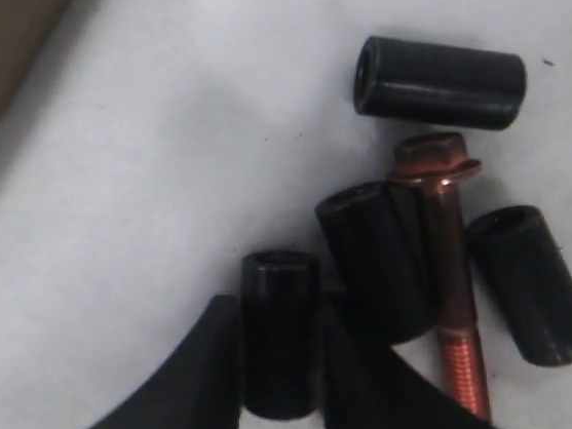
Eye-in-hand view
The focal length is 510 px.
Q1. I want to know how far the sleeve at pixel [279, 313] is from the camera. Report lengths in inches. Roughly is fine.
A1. 4 in

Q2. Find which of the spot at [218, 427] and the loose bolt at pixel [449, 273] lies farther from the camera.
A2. the loose bolt at pixel [449, 273]

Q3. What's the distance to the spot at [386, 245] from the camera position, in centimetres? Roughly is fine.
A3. 10 cm

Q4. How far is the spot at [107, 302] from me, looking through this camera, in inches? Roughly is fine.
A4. 5 in

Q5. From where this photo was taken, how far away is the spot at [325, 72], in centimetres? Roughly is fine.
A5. 12 cm

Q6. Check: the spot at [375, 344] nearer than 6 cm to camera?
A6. nope

